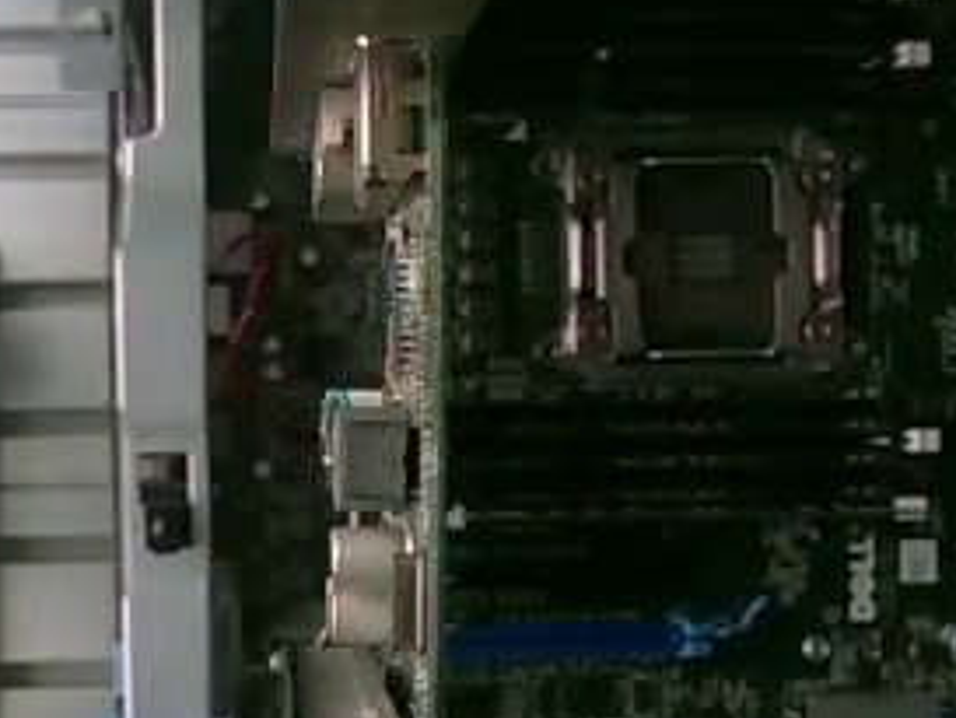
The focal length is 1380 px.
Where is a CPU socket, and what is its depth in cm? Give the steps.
Pixel: (698, 239)
Endpoints: (565, 250), (842, 250)
Span in the image = 842 - 565 = 277 px
Actual span ≈ 8.5 cm
Depth = focal length · actual span / span in the image = 1380 · 8.5 / 277 = 42.3 cm
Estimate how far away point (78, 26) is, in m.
0.433
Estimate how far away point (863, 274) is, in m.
0.423
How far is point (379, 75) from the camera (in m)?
0.140
